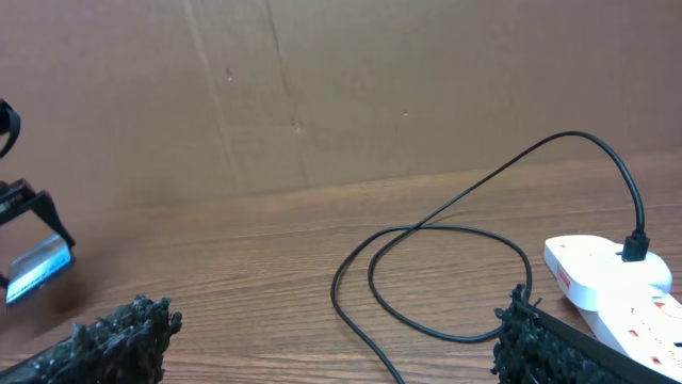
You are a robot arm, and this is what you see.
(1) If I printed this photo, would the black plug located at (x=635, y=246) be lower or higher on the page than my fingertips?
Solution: Higher
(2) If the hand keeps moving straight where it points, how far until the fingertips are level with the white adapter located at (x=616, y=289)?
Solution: 5.3 inches
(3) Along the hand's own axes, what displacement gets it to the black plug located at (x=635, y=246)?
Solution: Right 8.9 inches; down 3.0 inches; forward 5.9 inches
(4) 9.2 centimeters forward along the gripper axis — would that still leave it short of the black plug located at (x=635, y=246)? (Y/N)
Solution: Y
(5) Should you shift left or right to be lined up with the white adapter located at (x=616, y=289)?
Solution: Right
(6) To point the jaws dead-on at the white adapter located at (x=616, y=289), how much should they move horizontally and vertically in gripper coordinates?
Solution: Right 8.3 inches; down 4.1 inches
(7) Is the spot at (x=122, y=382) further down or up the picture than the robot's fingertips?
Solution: Down
